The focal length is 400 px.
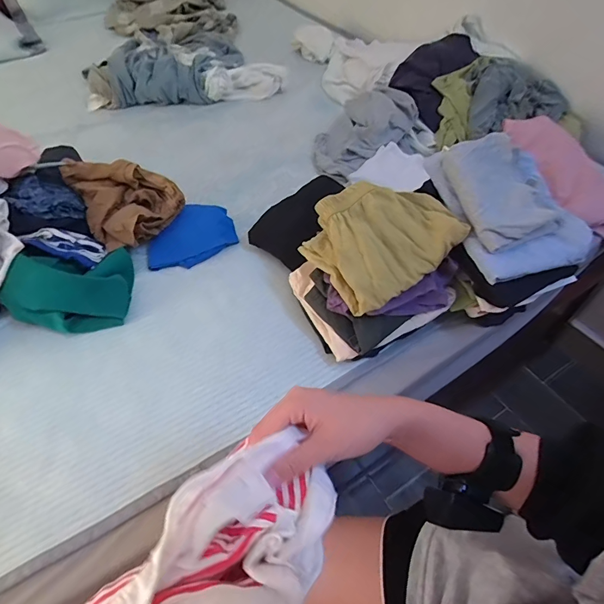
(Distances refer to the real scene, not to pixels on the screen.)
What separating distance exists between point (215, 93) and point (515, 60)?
0.767 m

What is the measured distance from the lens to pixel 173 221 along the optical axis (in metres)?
0.785

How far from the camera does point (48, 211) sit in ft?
2.436

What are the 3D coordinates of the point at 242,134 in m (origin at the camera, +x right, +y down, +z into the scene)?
(-0.149, -0.417, 0.996)

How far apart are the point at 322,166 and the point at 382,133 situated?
0.149 meters

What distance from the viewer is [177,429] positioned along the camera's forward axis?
1.871 ft

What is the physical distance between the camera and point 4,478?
1.725 ft

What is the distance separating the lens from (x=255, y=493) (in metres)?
0.263

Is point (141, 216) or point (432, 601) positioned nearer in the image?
point (432, 601)

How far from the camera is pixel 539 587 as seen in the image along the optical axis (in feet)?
1.265

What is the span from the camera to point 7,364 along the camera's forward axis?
0.631 meters

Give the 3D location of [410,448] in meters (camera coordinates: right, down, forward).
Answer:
(0.093, 0.126, 0.344)

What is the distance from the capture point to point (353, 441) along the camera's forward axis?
12.21 inches

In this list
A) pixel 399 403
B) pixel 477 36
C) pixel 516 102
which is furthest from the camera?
pixel 477 36

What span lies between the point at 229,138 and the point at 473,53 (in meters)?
0.633

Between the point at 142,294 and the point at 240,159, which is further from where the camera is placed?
the point at 240,159

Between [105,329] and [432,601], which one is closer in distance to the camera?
[432,601]

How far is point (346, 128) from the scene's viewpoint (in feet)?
3.111

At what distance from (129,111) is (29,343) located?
784mm

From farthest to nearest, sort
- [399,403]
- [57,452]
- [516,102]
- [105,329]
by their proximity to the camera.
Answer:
[516,102], [105,329], [57,452], [399,403]

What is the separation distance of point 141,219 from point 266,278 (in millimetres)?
255

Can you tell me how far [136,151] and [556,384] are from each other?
1.322m

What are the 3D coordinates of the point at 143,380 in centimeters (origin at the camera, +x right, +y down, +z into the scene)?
(-24.2, 12.0, 61.2)
